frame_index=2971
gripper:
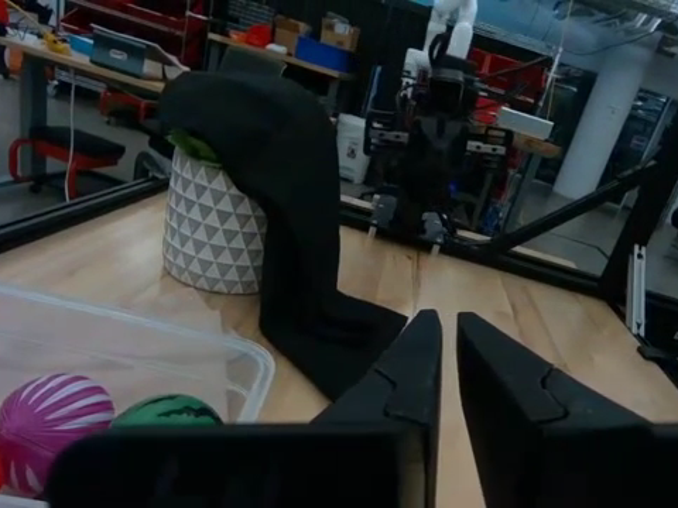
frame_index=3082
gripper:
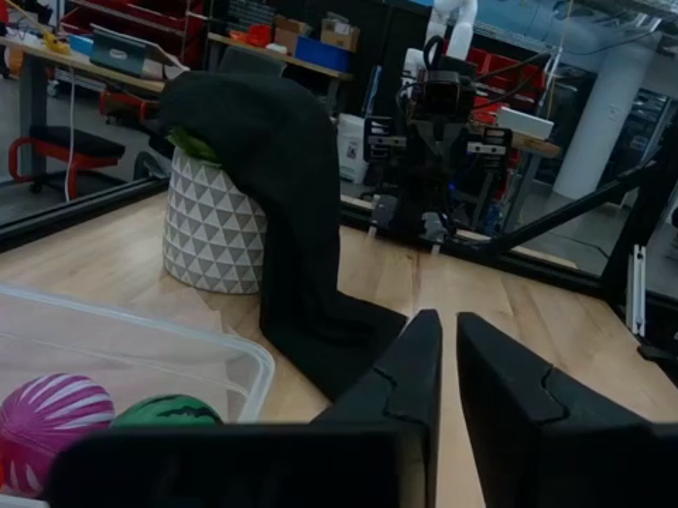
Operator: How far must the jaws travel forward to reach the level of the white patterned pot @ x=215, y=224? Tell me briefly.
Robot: 12.6 in in the pointing direction.
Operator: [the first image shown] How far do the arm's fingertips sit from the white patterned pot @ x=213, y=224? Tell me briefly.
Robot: Distance is 15.0 in.
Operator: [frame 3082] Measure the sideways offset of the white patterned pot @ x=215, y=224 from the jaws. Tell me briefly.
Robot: It comes to 7.7 in left.
